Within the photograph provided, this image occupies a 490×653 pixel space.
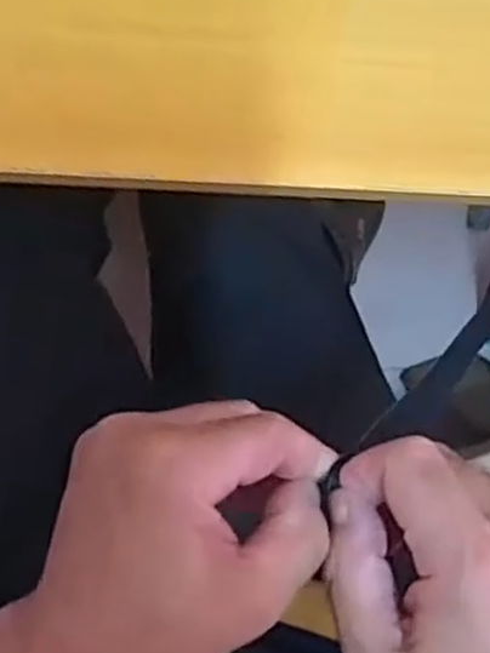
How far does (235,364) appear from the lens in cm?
52.5

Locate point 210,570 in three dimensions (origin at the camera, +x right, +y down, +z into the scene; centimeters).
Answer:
(-1.1, 7.9, 27.7)

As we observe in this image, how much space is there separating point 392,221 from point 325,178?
1.714 ft

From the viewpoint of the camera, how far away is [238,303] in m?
0.526

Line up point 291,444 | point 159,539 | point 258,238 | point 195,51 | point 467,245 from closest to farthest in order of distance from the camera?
1. point 159,539
2. point 291,444
3. point 195,51
4. point 258,238
5. point 467,245

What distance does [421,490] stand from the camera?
0.284m

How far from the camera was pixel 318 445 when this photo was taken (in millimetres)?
315

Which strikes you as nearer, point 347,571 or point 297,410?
point 347,571

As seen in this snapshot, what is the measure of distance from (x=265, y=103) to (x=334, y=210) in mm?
434

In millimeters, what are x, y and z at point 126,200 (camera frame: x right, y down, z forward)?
(-83, -88, 628)

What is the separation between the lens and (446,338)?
887mm

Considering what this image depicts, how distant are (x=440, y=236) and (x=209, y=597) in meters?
0.663

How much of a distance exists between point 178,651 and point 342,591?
59 millimetres

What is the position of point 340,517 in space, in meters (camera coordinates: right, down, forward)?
(0.034, 0.069, 0.307)

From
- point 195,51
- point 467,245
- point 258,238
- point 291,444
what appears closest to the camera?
point 291,444

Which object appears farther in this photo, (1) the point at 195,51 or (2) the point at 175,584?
(1) the point at 195,51

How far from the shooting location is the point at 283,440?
11.84 inches

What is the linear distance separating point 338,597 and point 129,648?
0.074 metres

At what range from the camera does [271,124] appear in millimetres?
369

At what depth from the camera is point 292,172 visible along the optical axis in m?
0.371

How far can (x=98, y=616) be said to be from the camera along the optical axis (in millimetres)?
279

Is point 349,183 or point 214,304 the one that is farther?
point 214,304
